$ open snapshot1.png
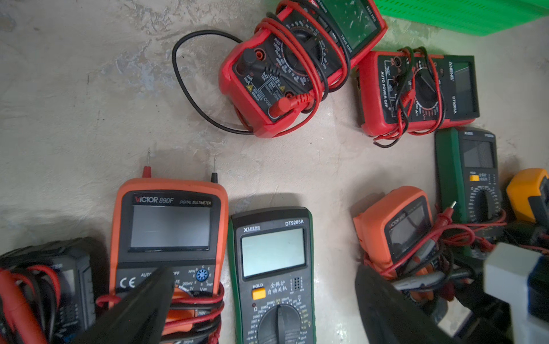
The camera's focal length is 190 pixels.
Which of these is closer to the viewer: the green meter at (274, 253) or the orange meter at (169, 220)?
The orange meter
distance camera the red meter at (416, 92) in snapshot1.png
22.0 centimeters
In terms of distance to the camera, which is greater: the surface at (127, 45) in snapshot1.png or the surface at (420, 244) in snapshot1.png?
The surface at (420, 244) in snapshot1.png
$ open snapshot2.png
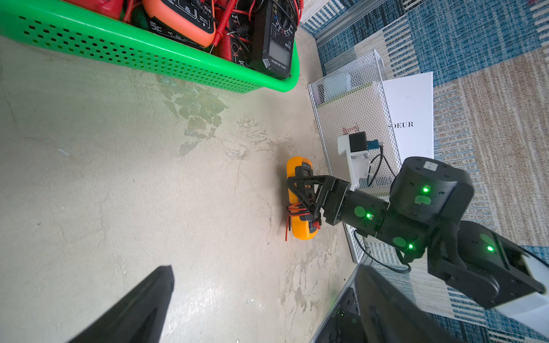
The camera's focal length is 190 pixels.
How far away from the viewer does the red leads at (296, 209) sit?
35.6 centimeters
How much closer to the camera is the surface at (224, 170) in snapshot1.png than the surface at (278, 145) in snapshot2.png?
21.0 centimeters
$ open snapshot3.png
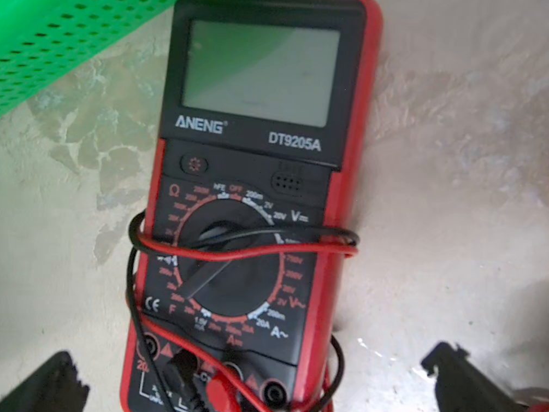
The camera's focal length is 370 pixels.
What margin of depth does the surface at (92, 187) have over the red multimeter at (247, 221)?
6.1 centimeters
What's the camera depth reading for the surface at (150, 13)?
17.1 centimeters
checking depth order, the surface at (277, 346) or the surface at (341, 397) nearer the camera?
The surface at (277, 346)
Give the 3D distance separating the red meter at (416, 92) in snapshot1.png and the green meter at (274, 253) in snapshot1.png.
23.1 centimeters
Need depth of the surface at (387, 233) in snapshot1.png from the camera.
20.5 centimeters
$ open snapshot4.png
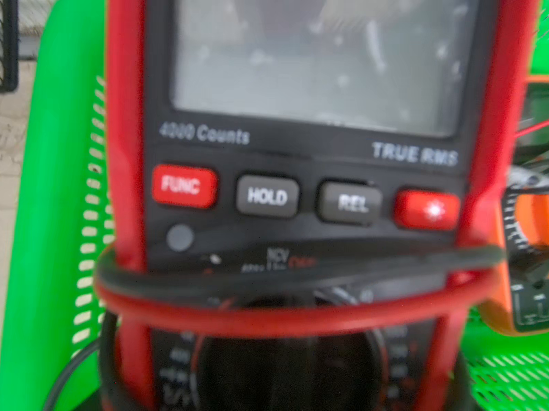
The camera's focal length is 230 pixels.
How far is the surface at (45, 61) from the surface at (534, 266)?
29.3 centimeters
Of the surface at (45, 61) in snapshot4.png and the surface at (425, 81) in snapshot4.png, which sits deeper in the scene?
The surface at (45, 61) in snapshot4.png
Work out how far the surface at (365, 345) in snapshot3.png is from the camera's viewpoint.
17.9 centimeters
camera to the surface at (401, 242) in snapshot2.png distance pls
26.0 centimeters
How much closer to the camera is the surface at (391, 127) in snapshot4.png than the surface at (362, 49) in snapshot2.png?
56.9 centimeters
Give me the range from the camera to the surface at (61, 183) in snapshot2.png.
17.2 centimeters
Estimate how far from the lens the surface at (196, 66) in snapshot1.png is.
18.9 centimeters
